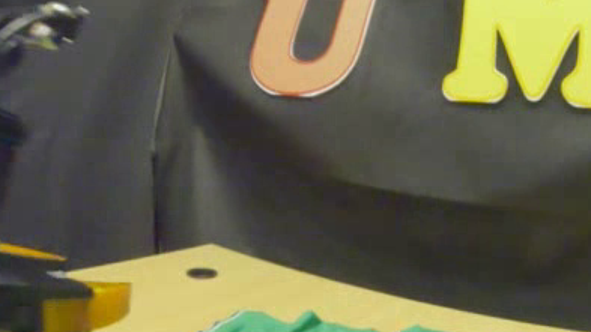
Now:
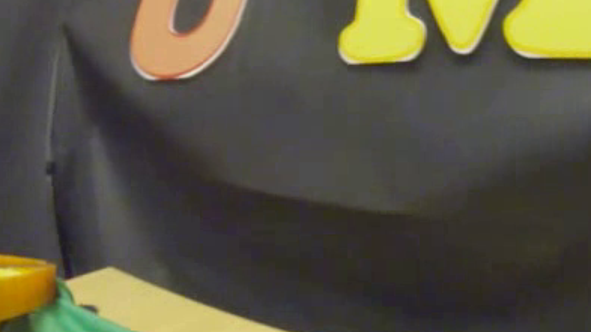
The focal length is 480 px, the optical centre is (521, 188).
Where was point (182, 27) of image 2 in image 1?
[303, 56]
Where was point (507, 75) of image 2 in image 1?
[560, 116]
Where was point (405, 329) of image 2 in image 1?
[470, 290]
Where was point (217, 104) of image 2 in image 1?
[334, 119]
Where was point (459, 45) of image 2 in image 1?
[530, 95]
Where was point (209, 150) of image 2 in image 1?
[325, 153]
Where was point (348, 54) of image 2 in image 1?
[449, 94]
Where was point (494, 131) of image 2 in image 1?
[549, 153]
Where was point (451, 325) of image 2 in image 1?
[506, 286]
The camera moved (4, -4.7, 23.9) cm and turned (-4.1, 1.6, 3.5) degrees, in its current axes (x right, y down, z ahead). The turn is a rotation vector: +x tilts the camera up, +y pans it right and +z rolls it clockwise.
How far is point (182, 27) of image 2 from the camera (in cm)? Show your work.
In image 1: (303, 56)
Lens distortion: too large to triangulate
Depth by eye ≈ 53.7 cm
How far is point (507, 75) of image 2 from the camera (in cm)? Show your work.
In image 1: (560, 116)
Lens distortion: too large to triangulate
Depth by eye ≈ 42.9 cm
